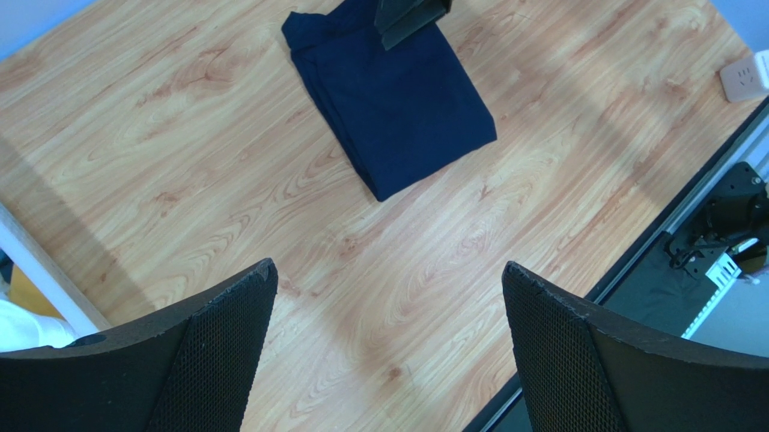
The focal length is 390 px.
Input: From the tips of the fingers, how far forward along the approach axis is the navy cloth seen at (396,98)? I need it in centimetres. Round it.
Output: about 38 centimetres
